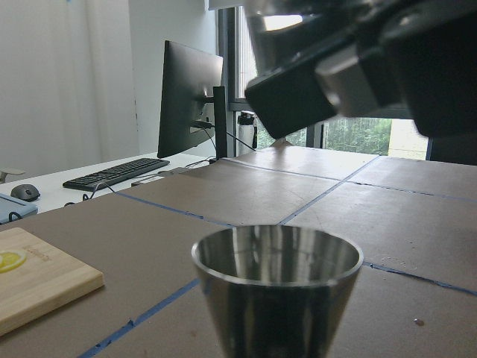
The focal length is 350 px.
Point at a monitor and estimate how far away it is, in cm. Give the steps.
Pixel: (190, 97)
Endpoints: (191, 147), (197, 50)
Size in the image = √((197 − 191)² + (147 − 50)²) = 97 px
Actual size ≈ 31.0 cm
Depth = focal length × actual size ÷ size in the image = 350 × 31.0 ÷ 97 = 111.9 cm
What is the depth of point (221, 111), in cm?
117.6
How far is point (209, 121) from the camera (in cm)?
130.2
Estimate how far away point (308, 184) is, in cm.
85.9
